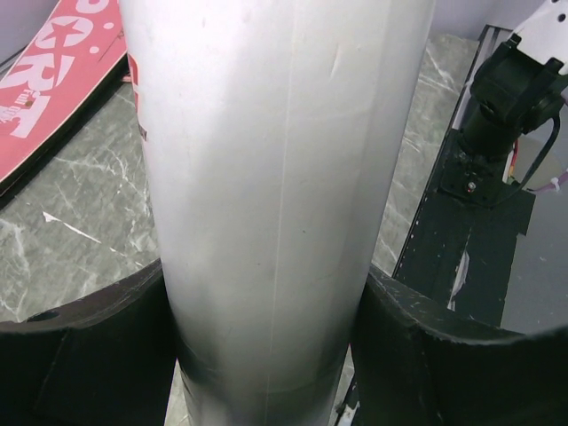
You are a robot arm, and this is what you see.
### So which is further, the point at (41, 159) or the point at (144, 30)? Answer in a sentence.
The point at (41, 159), it's more distant.

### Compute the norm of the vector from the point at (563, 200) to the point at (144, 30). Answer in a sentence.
They're about 20.8 inches apart.

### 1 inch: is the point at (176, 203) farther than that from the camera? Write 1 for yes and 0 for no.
1

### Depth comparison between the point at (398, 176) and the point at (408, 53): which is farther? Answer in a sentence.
The point at (398, 176) is further away.

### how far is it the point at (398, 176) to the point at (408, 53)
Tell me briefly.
~16.4 inches

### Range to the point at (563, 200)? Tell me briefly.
17.0 inches from the camera.

